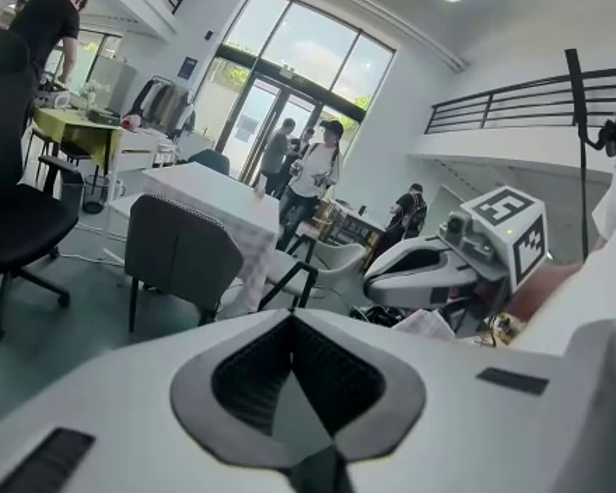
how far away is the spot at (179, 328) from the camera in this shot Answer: 1.08 meters
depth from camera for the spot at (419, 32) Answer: 2.72 meters
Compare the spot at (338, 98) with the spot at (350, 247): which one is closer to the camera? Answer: the spot at (350, 247)
